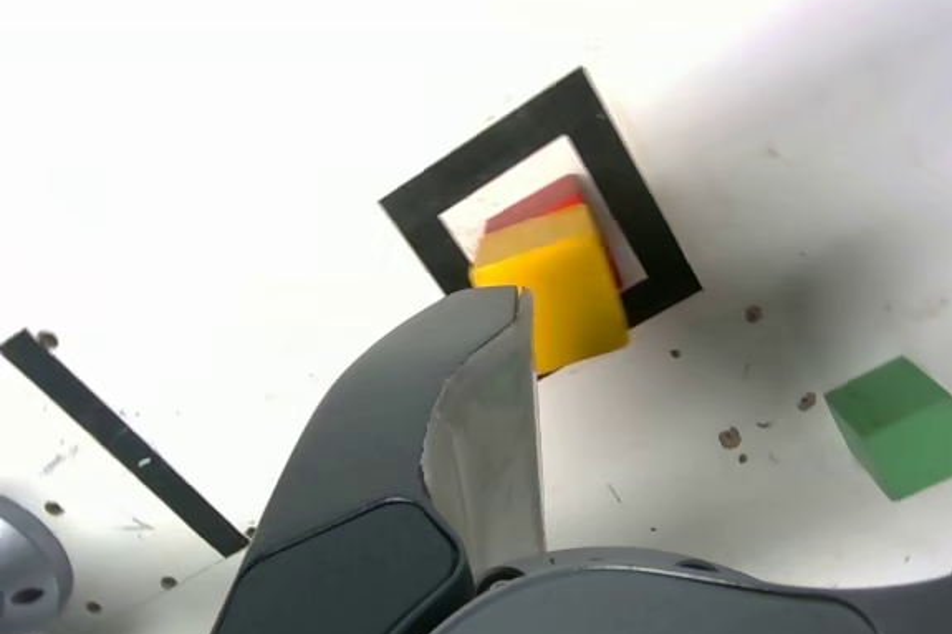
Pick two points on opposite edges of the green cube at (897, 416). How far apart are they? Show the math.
True size: about 5.6 cm
Endpoints: (874, 368), (932, 485)
Size in pixels = sqrt((932 - 874)^2 + (485 - 368)^2) = 131 px
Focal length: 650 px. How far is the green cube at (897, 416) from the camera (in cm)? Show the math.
Depth = focal length * true size / size in pixels = 650 * 5.6 / 131 = 27.8 cm
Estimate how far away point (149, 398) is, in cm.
30.7
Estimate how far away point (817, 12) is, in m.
0.24
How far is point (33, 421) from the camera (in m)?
0.31
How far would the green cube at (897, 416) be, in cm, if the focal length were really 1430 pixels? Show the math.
Depth = focal length * true size / size in pixels = 1430 * 5.6 / 131 = 61.1 cm
